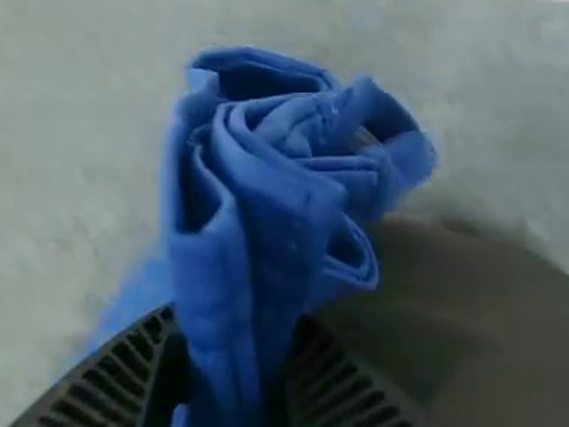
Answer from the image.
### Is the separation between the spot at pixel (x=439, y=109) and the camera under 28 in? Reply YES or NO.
YES

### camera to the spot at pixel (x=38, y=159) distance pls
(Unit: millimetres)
385 mm

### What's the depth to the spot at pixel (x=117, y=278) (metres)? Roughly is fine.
0.35 m

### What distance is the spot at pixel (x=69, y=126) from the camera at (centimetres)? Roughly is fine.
39 cm

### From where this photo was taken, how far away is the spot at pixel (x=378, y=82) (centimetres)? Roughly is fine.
35 cm

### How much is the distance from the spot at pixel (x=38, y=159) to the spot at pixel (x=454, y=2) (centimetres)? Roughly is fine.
24 cm

